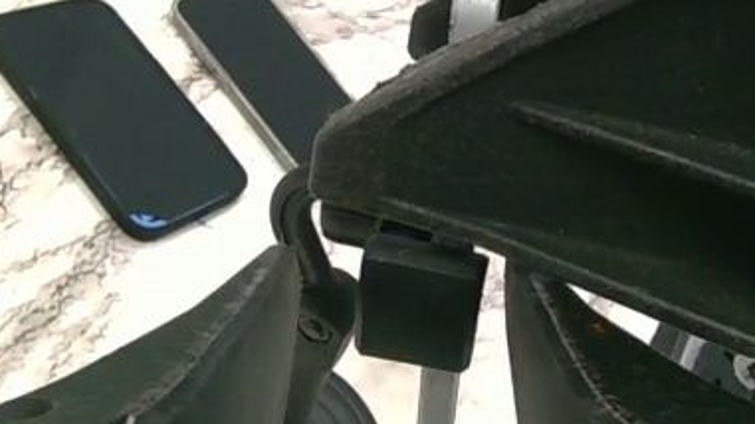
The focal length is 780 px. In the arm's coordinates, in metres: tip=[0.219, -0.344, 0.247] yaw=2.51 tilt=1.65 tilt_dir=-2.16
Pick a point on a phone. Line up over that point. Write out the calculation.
Phone: at (123, 125)
Where the gripper would land: (401, 264)
Gap right in the image ≈ -0.064 m
Gap up in the image ≈ 0.211 m
Image right, in the arm's axes = (cos(yaw), sin(yaw)) = (cos(2.51), sin(2.51)) = (-0.807, 0.590)
Image up, in the arm's axes = (-sin(yaw), cos(yaw)) = (-0.590, -0.807)
Move = gap right · image right + gap up · image up = -0.064 · (-0.807, 0.590) + 0.211 · (-0.590, -0.807) = (-0.073, -0.208) m
New position = tip + move = (0.219, -0.344) + (-0.073, -0.208) = (0.146, -0.552) m
Distance to move = √((-0.073)² + (-0.208)²) = 0.220 m
Already lined up (within 0.02 m)? 0.220 ≥ 0.02, so no
